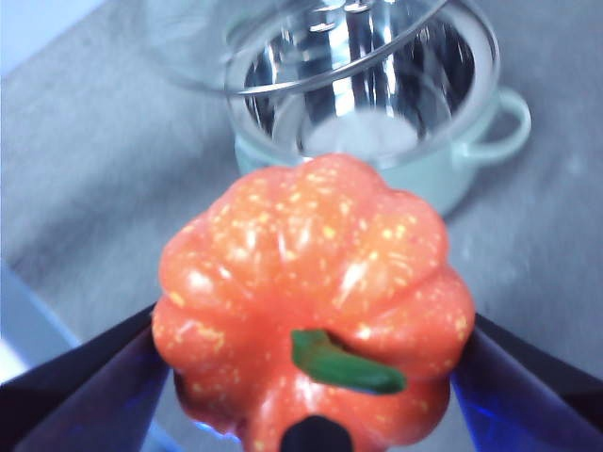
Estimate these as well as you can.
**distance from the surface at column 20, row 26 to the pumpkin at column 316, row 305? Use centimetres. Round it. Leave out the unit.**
83

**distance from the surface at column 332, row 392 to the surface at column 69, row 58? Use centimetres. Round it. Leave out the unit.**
77

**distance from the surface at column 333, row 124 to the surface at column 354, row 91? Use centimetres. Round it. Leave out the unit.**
4

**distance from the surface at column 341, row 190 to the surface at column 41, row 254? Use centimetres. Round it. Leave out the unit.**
51

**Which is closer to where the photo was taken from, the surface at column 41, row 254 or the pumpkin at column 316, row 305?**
pumpkin at column 316, row 305

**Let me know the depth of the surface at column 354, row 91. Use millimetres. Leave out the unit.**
488

